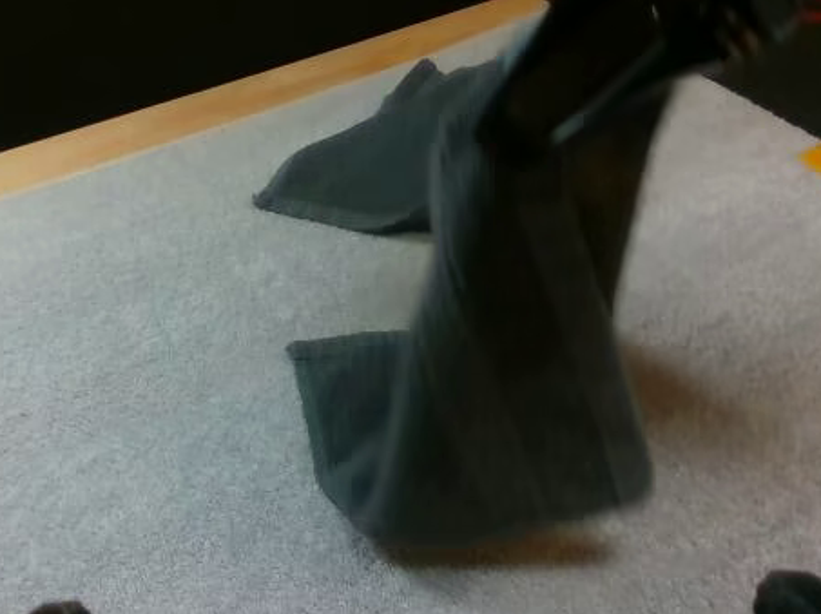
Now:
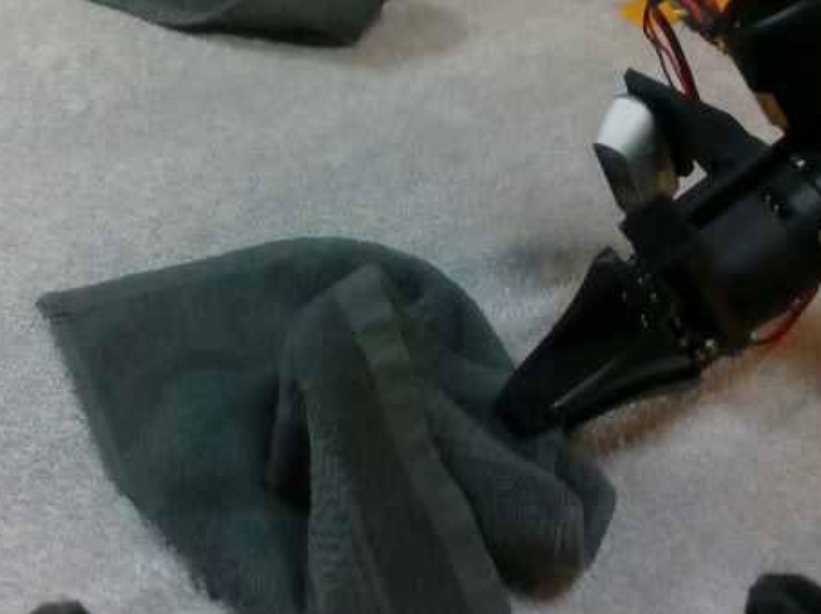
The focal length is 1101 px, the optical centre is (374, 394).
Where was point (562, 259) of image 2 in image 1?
[767, 417]
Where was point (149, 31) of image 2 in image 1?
[345, 237]
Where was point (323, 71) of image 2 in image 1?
hidden
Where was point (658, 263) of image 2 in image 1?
moved
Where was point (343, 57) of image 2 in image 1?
hidden
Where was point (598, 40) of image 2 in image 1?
[780, 192]
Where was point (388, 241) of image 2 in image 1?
hidden
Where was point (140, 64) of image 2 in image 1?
[339, 268]
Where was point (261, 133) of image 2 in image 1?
hidden
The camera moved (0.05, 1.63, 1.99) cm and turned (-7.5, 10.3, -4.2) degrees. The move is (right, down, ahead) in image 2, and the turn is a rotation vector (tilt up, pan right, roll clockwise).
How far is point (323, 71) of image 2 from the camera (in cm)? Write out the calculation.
Same point in image 1: hidden, so can't triangulate
Estimated depth: about 64.0 cm
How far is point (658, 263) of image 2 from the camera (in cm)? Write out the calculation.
Same point in image 1: it moved, so can't triangulate
Estimated depth: about 40.4 cm
